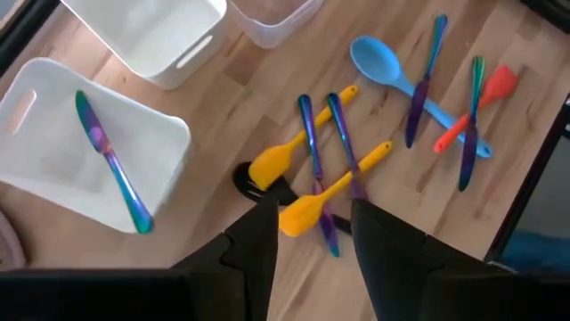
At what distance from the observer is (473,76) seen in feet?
1.50

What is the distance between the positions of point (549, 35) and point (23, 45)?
2.627 ft

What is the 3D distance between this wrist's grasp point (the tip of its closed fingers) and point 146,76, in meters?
0.30

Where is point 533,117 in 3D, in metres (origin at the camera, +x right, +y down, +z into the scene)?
(0.403, -0.074, 0.466)

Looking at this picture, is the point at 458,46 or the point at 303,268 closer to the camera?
the point at 303,268

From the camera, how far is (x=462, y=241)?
0.44 meters

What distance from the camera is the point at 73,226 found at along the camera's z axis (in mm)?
379

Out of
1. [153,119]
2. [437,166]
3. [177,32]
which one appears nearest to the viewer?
[153,119]

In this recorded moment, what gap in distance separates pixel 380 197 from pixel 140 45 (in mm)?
407

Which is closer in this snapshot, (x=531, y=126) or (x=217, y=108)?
(x=217, y=108)

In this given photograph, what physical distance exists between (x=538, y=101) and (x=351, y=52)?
0.33 meters

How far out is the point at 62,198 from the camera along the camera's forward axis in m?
0.31

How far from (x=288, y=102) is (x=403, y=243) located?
371 mm

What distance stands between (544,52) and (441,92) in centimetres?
20.2

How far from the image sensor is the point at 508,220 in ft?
1.48

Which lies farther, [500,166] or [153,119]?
[500,166]

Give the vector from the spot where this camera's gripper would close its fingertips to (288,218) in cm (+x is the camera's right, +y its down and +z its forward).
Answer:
(-0.9, 5.4, 26.9)

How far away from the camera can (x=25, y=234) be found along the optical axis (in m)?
0.37

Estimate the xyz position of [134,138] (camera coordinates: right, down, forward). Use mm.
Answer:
(-205, -33, 387)

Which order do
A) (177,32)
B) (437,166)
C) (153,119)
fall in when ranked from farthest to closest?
(437,166), (177,32), (153,119)

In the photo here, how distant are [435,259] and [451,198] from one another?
17.38 inches

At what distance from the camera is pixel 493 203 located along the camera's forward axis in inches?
17.68

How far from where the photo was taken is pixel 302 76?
42.7 cm

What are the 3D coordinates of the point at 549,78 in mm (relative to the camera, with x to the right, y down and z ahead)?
(434, -141, 473)

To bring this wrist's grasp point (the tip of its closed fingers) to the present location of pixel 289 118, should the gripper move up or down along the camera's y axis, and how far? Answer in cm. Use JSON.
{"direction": "up", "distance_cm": 8.4}

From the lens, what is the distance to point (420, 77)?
1.470 ft

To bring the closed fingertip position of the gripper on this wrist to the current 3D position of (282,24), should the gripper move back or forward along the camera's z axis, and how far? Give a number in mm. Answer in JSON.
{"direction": "forward", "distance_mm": 242}
